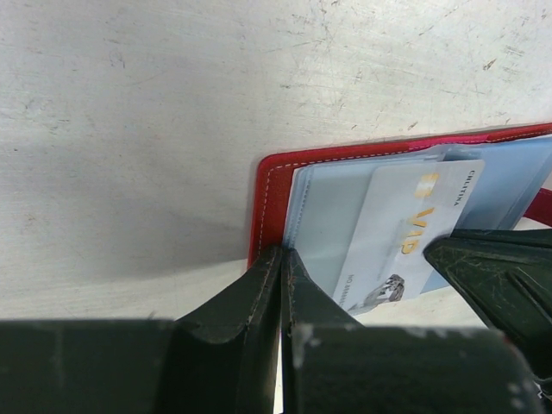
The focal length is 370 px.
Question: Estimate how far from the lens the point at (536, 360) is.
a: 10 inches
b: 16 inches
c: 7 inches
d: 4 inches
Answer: c

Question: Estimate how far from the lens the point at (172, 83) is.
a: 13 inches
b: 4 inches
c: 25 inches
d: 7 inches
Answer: b

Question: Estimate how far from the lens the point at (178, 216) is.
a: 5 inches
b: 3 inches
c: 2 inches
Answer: a

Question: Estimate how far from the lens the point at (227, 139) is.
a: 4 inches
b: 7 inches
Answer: a

